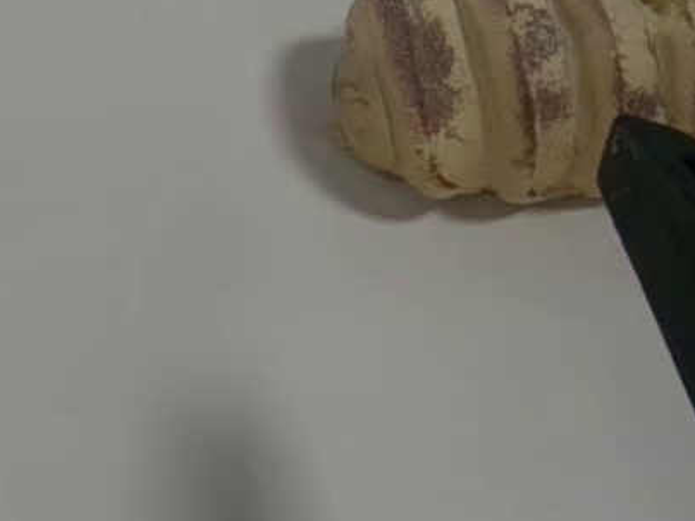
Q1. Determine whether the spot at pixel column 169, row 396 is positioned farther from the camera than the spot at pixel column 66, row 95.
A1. No

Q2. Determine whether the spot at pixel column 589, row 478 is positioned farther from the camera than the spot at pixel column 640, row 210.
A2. Yes

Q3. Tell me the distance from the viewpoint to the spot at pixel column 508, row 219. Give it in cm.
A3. Approximately 24.7 centimeters

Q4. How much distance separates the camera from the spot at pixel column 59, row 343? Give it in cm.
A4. Approximately 21.6 centimeters

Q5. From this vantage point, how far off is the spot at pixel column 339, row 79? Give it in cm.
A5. Approximately 24.3 centimeters

